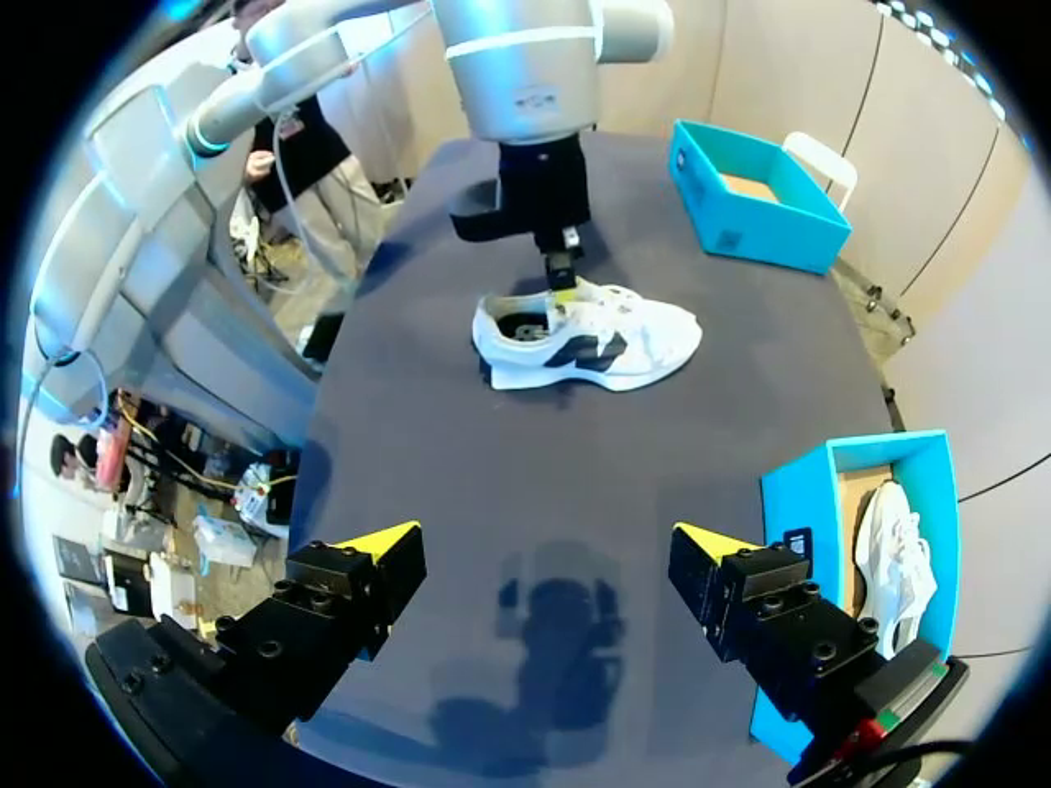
**Test: the shoe near 618,340 width greater than 11 inches?**
nope

**In this picture, how far from the camera is the shoebox near 757,206 (inches)? No need to be exact.**
17

**What depth does the camera see the shoe near 618,340 at (inches)? No need to be exact.**
15

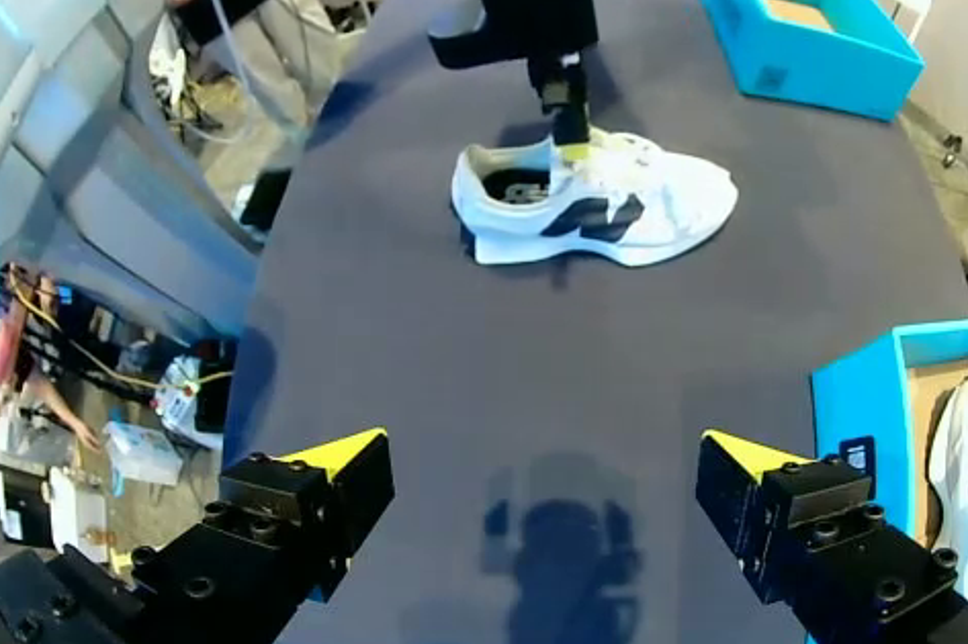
**In this picture, how far from the camera is the shoe near 637,203 (inches)? No need to be exact.**
15

**What depth does the camera see the shoebox near 807,35 at (inches)? No need to be exact.**
17

